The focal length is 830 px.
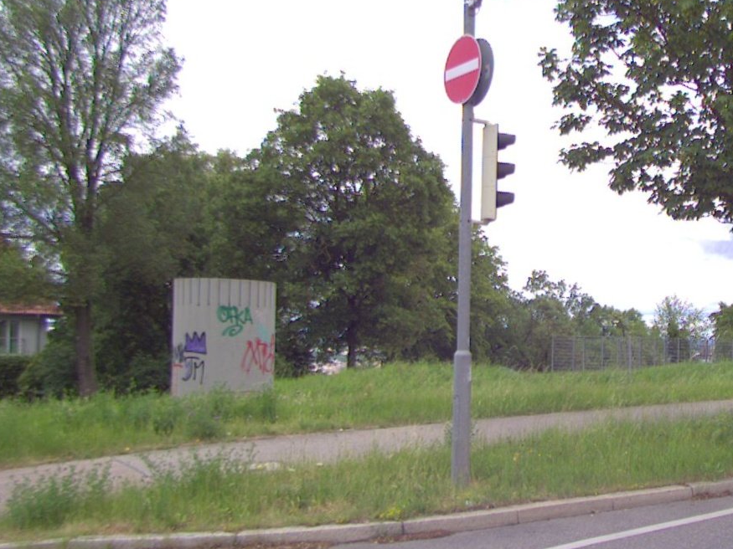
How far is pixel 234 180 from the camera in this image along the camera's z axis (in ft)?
118

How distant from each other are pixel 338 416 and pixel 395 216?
2393cm

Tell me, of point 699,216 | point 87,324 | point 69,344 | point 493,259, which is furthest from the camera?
point 493,259

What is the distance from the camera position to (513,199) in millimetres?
7488

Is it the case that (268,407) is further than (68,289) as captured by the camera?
No

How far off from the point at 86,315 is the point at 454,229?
865 inches

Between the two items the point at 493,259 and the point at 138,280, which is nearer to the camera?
the point at 138,280

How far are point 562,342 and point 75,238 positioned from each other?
127 ft

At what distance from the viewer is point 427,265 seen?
43162 millimetres

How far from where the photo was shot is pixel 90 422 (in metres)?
10.9

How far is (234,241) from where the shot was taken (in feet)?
119

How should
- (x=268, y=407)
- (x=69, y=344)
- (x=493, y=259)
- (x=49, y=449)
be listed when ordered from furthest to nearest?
(x=493, y=259), (x=69, y=344), (x=268, y=407), (x=49, y=449)

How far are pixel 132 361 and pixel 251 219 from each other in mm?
11692

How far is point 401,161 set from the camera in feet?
120

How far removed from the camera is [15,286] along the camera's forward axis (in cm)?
3298

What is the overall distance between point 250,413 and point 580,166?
596 centimetres

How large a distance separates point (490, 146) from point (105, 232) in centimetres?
3232

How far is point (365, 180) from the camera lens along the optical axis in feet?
112

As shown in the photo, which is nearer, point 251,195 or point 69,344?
point 251,195

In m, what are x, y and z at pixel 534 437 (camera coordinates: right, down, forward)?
(1.86, 1.74, 8.98)

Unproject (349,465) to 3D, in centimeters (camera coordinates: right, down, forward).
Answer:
(-14, 170, 776)

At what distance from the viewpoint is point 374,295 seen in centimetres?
3690

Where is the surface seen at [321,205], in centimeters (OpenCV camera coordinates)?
(-183, -292, 3796)
